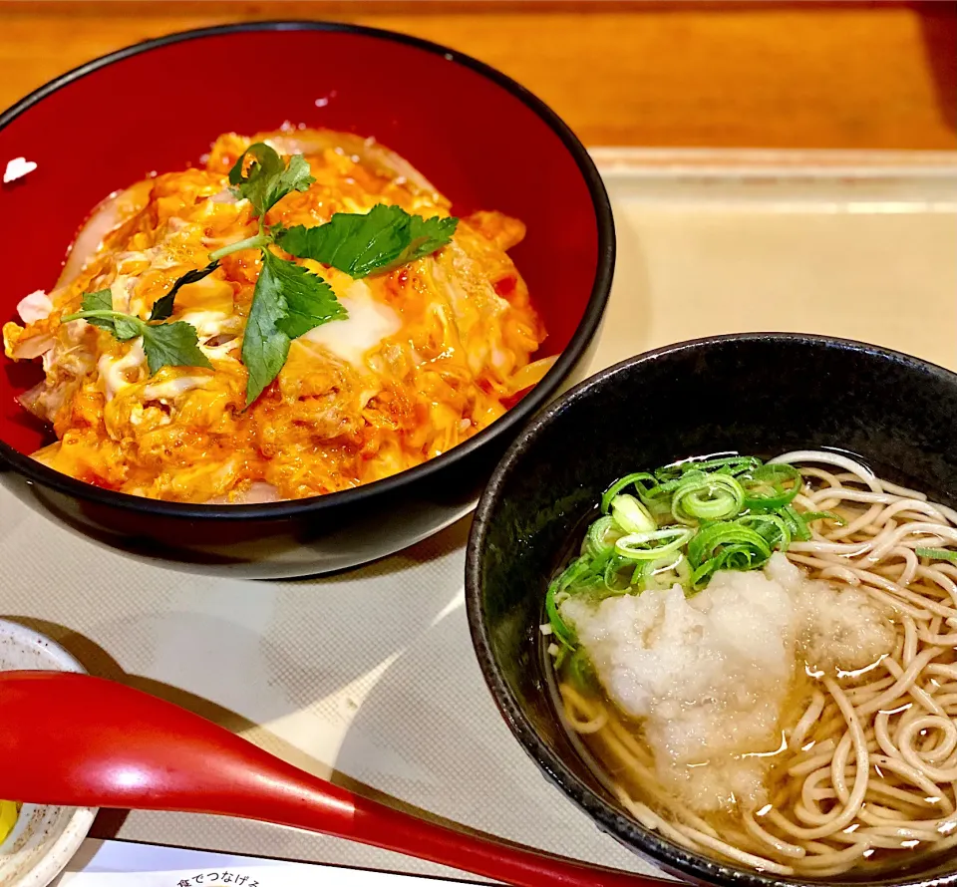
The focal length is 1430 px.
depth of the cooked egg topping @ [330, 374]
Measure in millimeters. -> about 323 mm
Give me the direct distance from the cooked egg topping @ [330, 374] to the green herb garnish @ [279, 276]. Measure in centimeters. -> about 2.5 cm
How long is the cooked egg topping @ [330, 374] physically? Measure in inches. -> about 4.8 in
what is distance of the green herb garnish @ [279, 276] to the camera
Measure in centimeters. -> about 32.2 cm
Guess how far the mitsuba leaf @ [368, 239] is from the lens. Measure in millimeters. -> about 338 mm
